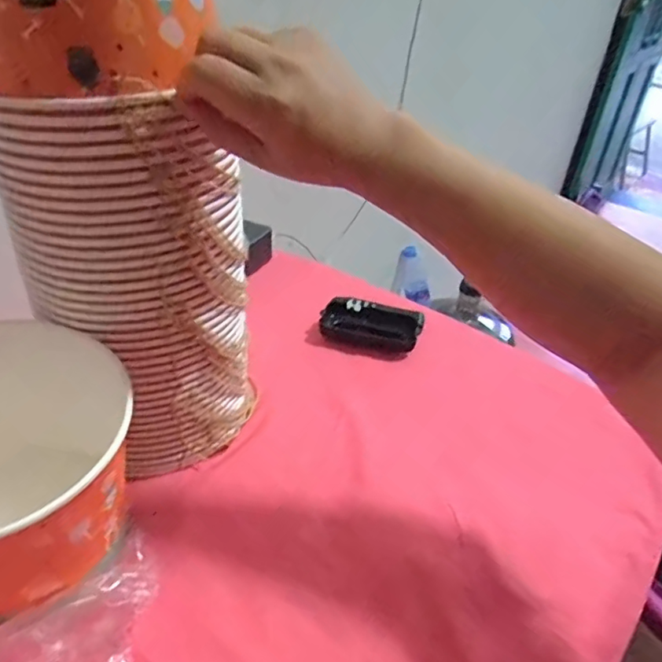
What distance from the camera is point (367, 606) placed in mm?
388

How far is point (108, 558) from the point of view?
0.380 meters

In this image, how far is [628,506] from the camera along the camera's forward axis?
18.55 inches

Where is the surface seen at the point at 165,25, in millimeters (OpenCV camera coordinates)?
(-90, -167, 301)

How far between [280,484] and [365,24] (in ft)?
2.734

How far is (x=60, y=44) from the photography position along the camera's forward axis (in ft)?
0.929

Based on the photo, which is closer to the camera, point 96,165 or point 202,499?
point 96,165

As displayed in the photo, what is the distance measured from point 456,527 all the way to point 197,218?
0.302m

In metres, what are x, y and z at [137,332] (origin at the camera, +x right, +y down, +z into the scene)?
(-0.134, 0.001, 0.382)

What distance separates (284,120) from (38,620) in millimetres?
327

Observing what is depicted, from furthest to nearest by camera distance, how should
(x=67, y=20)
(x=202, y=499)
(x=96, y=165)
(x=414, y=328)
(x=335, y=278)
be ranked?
(x=335, y=278)
(x=414, y=328)
(x=202, y=499)
(x=96, y=165)
(x=67, y=20)

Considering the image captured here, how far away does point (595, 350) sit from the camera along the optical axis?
0.328 metres

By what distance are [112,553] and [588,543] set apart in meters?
0.358

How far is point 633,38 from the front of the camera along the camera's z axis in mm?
2297

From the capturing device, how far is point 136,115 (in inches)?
11.84

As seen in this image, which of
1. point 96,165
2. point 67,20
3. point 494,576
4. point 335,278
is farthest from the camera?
point 335,278

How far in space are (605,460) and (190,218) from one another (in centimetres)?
41.2

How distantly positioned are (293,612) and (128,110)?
333mm

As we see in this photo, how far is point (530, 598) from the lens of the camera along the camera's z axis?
40.0 cm

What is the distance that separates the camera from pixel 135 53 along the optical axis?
295mm

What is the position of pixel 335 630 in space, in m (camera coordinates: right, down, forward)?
(0.003, 0.199, 0.374)

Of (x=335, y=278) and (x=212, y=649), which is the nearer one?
(x=212, y=649)

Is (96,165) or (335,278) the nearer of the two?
(96,165)
